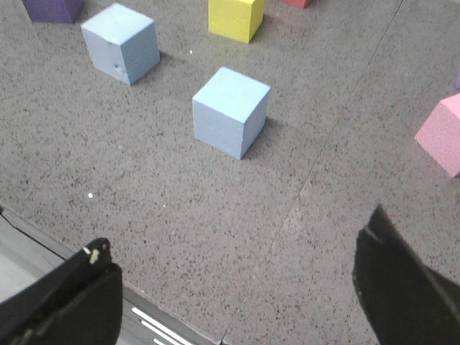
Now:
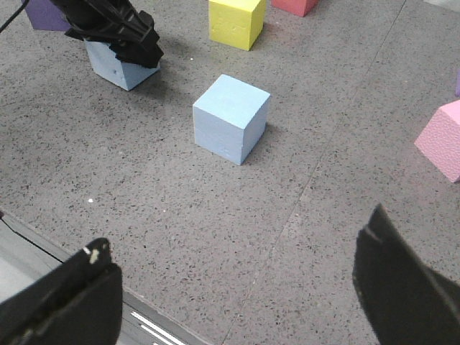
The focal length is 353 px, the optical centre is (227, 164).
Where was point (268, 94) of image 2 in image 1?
[268, 88]
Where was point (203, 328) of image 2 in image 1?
[204, 323]
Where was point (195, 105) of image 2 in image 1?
[194, 98]
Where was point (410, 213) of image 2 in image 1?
[409, 208]
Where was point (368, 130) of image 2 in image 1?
[368, 124]
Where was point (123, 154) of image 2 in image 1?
[123, 148]
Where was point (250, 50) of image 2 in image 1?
[250, 43]
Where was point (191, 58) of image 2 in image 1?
[190, 51]
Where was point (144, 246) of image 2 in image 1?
[145, 241]
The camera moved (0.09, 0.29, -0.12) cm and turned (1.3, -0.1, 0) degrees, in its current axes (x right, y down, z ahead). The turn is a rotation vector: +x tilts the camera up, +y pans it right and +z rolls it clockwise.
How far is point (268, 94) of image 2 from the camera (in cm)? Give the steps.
Same point in image 1: (268, 88)
Lens distortion: small
Corrected for the turn = (268, 88) rotated by (-1.3, 0.1, 0) degrees = (268, 96)
Parallax in y = 96 − 94 = 2 px, too small to triangulate
Depth by eye ≈ 36.3 cm
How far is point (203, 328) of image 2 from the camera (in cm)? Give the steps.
Same point in image 1: (204, 323)
Lens distortion: small
Corrected for the turn = (204, 323) rotated by (-1.3, 0.1, 0) degrees = (204, 333)
Parallax in y = 333 − 328 = 5 px, too small to triangulate
Depth by eye ≈ 28.6 cm
